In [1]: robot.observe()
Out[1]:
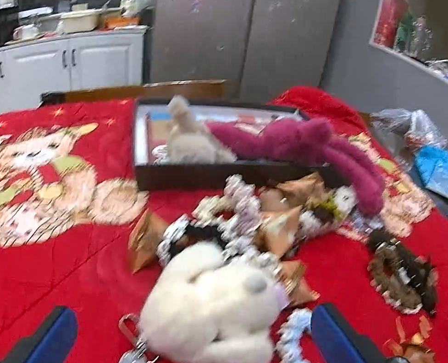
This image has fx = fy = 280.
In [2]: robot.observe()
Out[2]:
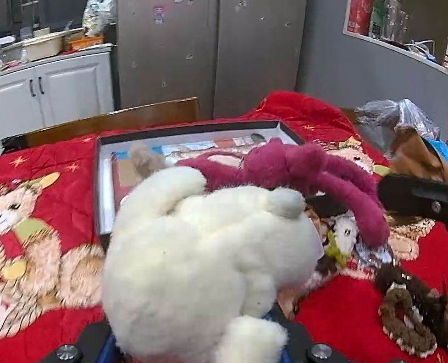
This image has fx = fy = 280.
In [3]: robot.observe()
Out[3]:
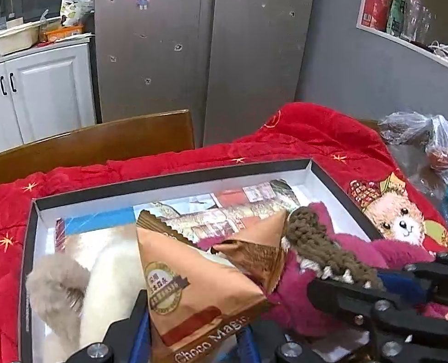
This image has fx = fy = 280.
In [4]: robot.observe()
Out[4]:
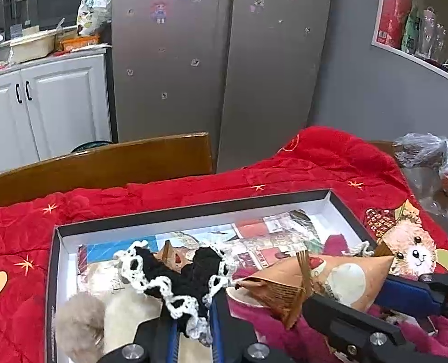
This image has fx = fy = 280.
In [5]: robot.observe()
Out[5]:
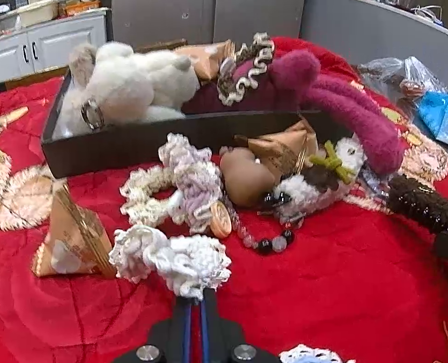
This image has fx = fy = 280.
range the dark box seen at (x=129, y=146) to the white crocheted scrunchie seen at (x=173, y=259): 13 centimeters
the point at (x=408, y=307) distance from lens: 15 centimeters
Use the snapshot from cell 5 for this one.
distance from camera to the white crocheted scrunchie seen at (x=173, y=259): 12 centimeters
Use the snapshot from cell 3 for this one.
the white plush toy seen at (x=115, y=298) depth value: 11 centimeters
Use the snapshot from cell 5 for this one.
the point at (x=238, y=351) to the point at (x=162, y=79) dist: 20 centimeters
